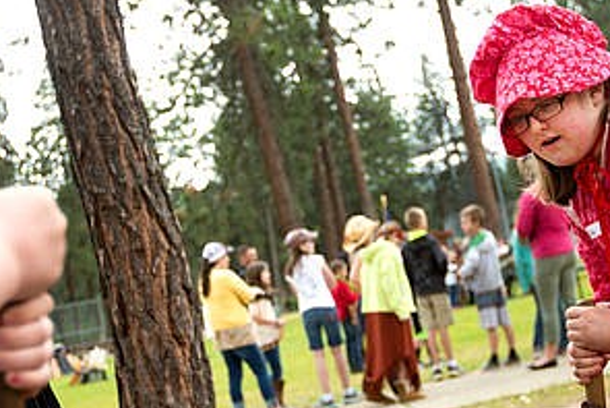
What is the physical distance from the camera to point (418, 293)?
50.9ft

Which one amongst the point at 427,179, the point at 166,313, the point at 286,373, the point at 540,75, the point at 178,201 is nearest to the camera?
the point at 540,75

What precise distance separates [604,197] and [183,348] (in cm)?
316

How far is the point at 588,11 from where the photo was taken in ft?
219

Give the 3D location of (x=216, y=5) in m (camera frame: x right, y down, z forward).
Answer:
(-2.11, -4.68, 32.54)

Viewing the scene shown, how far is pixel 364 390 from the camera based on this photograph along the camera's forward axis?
13602mm

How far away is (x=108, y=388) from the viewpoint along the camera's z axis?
2603 cm

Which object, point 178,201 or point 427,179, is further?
point 427,179

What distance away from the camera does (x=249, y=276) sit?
55.2ft

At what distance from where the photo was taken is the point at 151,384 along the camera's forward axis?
648cm

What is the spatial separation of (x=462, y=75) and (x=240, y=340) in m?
17.1

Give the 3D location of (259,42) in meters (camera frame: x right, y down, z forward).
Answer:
(-1.05, -3.68, 31.48)

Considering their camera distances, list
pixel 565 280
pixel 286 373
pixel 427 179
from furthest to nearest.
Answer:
pixel 427 179 > pixel 286 373 > pixel 565 280

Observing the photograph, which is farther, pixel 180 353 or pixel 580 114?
pixel 180 353

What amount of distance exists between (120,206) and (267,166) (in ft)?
80.4

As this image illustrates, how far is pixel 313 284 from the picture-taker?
14.7 metres

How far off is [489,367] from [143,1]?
18977 millimetres

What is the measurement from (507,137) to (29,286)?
8.21 feet

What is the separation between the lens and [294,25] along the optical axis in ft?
105

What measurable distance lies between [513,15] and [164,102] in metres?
32.0

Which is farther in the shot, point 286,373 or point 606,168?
point 286,373

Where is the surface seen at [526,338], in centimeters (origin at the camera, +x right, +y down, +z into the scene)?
(299, 182, 1856)

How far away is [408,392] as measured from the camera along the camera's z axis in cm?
1349
